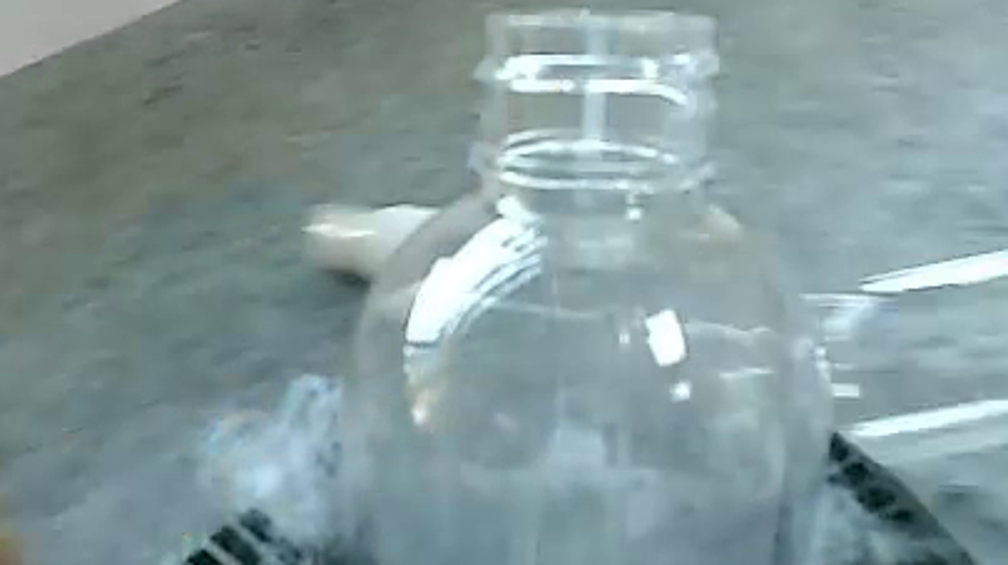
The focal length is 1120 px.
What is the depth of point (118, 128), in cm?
39.6
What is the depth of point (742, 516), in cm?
10.3
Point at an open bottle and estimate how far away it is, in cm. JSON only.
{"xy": [583, 342], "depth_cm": 10.2}
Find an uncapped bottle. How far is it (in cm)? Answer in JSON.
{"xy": [571, 441], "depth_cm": 10.1}
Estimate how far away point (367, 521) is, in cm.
11.2
